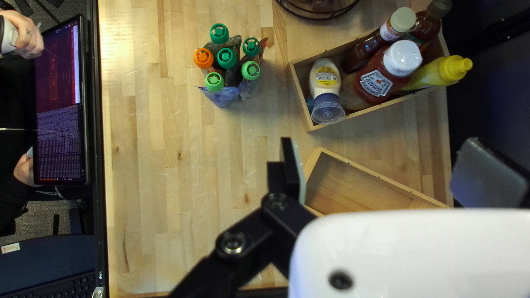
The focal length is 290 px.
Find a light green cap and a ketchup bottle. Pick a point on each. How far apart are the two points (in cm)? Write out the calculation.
Light green cap: at (214, 80), depth ~ 48.8 cm
Ketchup bottle: at (381, 78), depth ~ 50.0 cm
Difference in the image plane ~ 28.7 cm
Depth difference = 50.0 - 48.8 = 1.2 cm
Distance = sqrt(difference in the image plane**2 + depth difference**2) = sqrt(28.7**2 + 1.2**2) = 28.7 cm
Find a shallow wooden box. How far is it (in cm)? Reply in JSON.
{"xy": [299, 66], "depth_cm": 60.6}
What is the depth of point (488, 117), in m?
0.738
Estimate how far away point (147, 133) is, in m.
0.630
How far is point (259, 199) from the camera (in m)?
0.635
